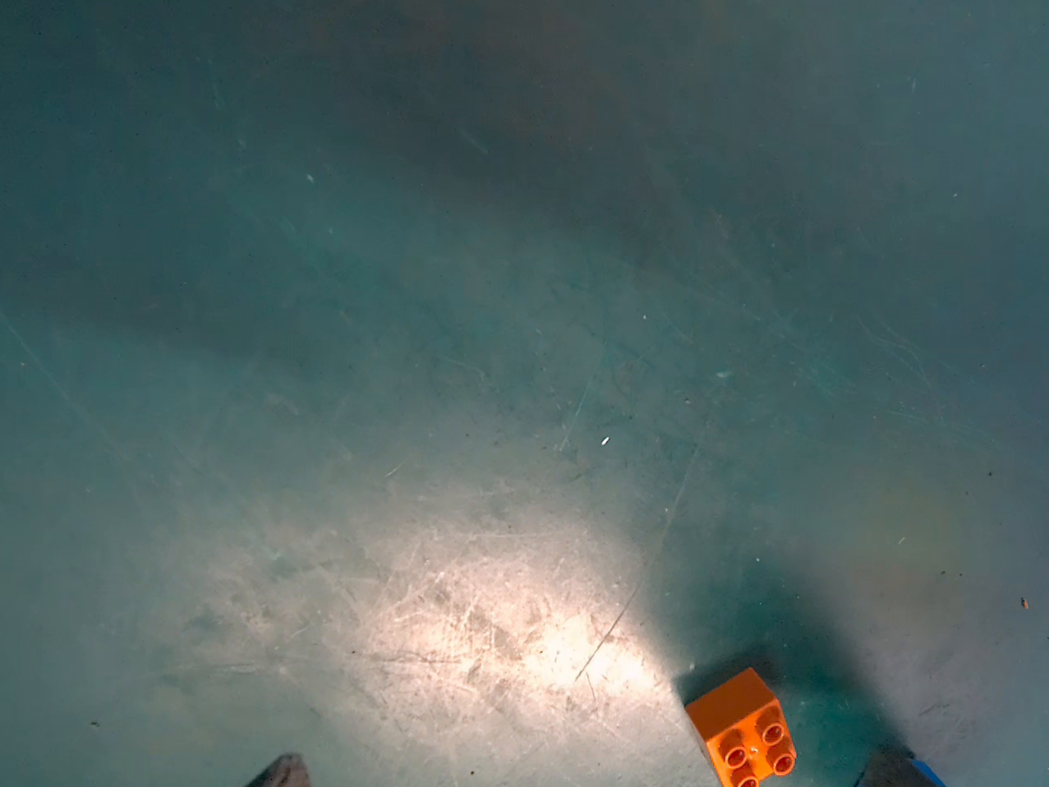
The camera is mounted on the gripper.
### narrower than 17 millimetres, the orange lego brick at (740, 723)?
a: Yes
b: No
b

### Along the viewing direction, how far away is the orange lego brick at (740, 723)?
a: 94 millimetres
b: 452 millimetres
c: 43 millimetres
d: 206 millimetres
d

